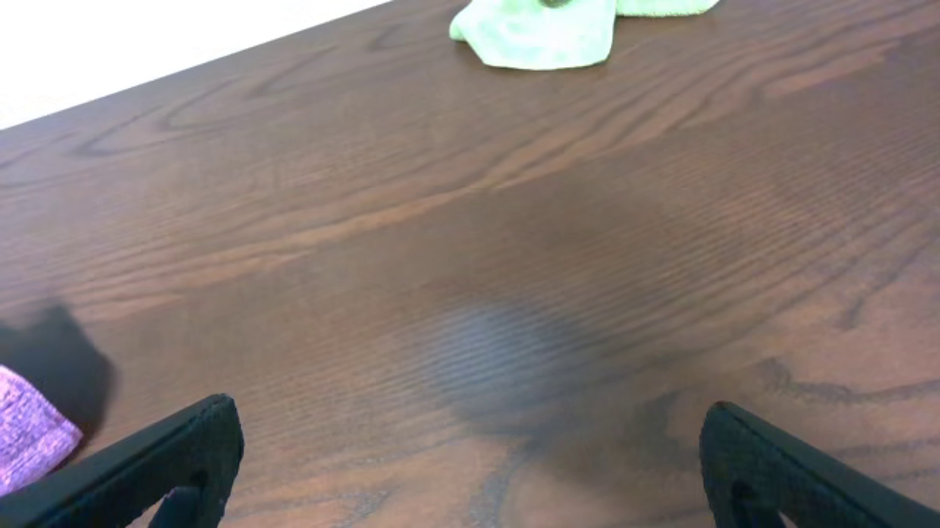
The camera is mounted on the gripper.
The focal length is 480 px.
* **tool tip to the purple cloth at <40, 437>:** 13.5 inches
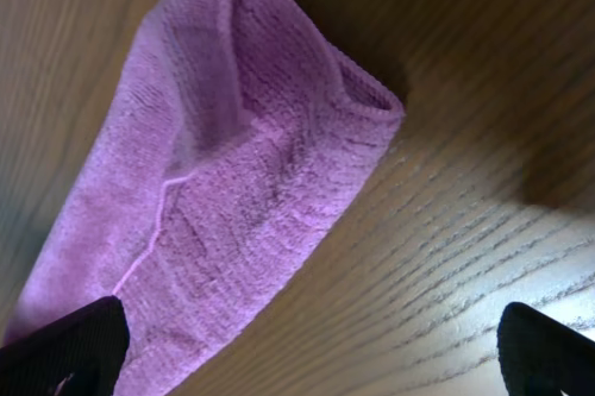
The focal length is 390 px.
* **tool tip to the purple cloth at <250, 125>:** 2.9 inches
